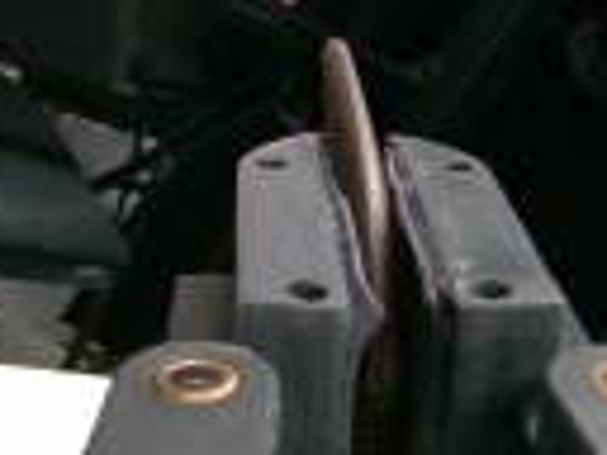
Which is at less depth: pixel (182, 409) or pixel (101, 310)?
pixel (182, 409)
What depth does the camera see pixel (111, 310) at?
164 cm
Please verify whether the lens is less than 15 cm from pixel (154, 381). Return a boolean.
true
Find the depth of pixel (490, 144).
147 cm
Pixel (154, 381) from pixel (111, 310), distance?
159 cm
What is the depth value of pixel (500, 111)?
147 cm
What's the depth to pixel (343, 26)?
139 cm
